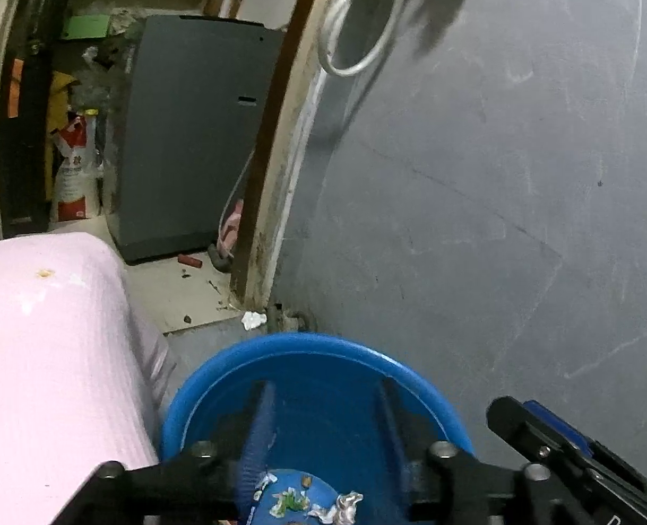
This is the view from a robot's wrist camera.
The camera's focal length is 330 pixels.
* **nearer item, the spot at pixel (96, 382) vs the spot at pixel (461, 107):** spot at pixel (96, 382)
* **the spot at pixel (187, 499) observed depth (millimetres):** 54
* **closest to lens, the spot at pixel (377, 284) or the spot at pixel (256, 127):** spot at pixel (377, 284)
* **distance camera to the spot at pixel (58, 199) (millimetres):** 1099
